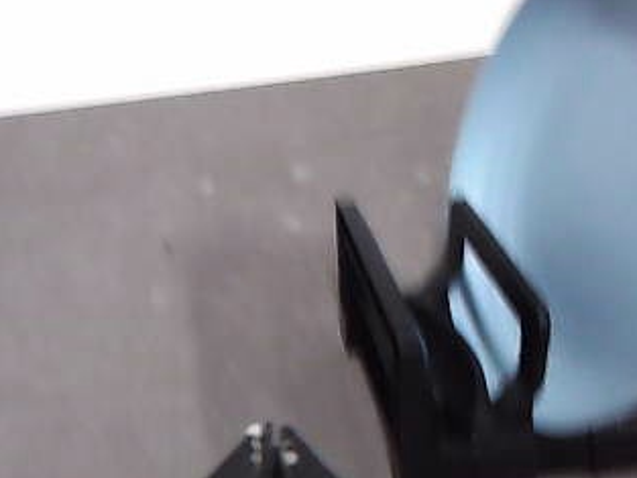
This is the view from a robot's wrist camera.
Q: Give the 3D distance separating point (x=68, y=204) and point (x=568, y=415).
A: 382 millimeters
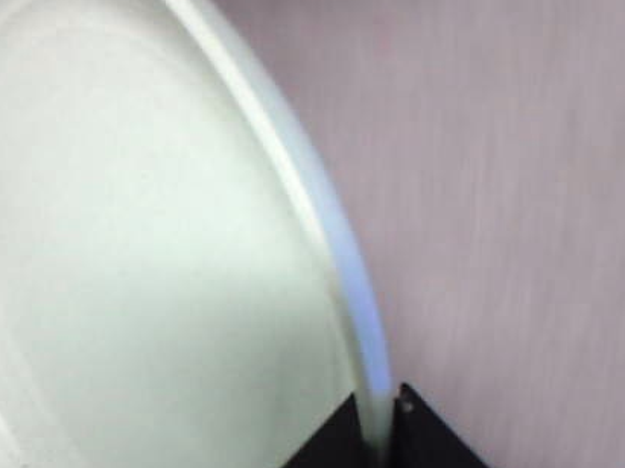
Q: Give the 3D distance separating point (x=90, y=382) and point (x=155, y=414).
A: 26 millimeters
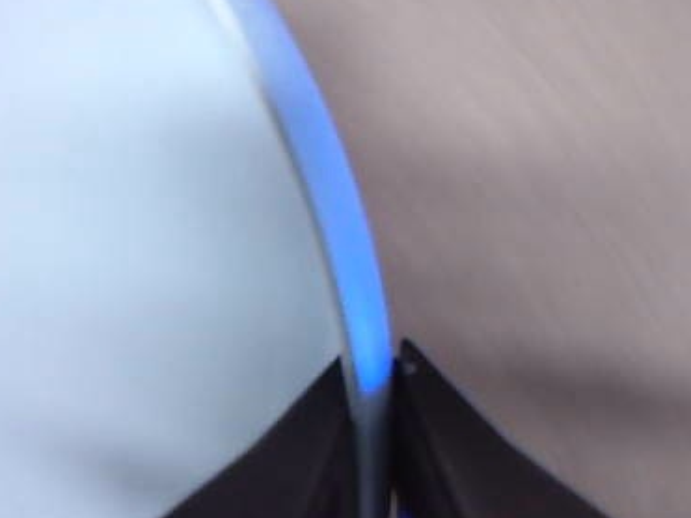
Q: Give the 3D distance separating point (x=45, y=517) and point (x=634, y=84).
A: 198 millimeters
